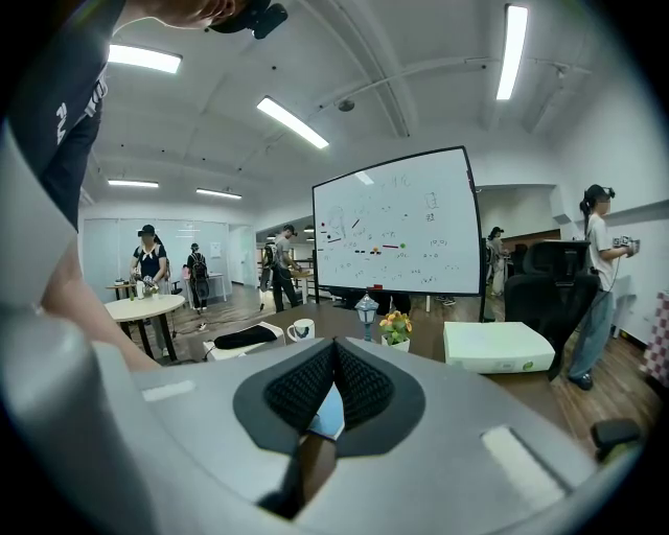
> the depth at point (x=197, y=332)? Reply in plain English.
Looking through the camera, point (x=197, y=332) is about 1876 millimeters away.
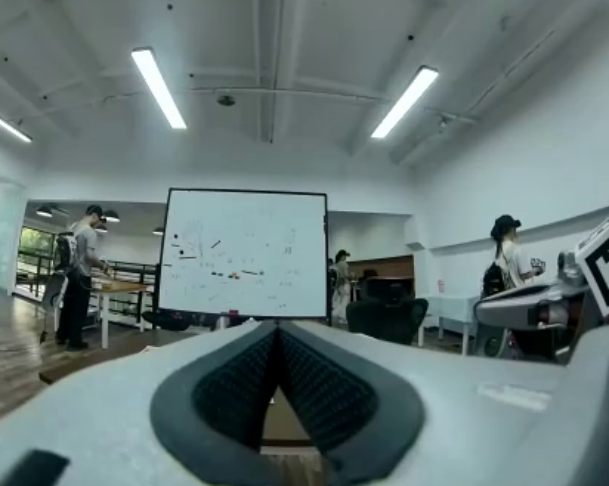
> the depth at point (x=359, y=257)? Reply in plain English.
Looking through the camera, point (x=359, y=257) is about 5106 millimeters away.
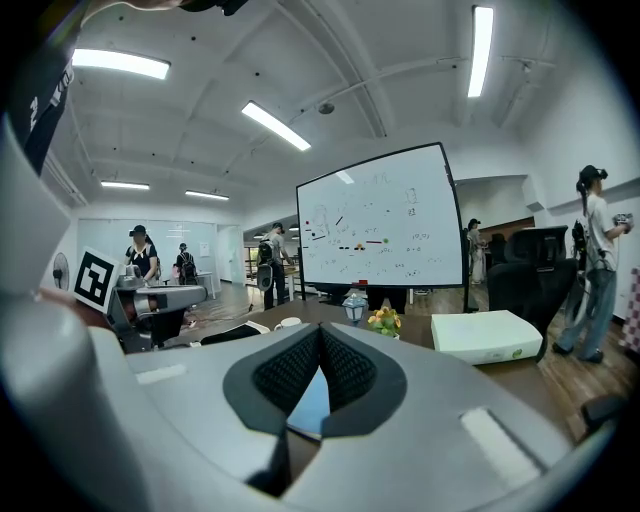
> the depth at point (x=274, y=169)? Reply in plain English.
Looking through the camera, point (x=274, y=169) is about 3995 millimeters away.
